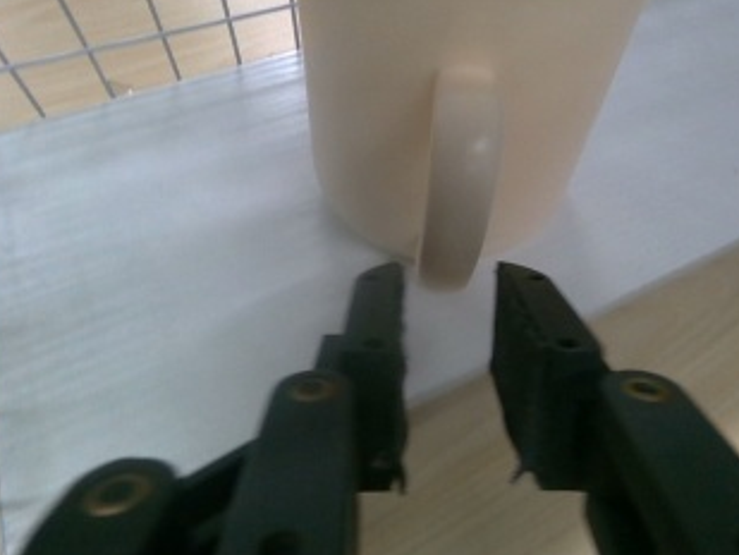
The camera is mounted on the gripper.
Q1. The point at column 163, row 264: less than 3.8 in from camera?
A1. no

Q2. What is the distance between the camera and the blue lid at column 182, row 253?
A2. I don't see the blue lid anywhere in the frame.

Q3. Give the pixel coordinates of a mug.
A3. column 467, row 84

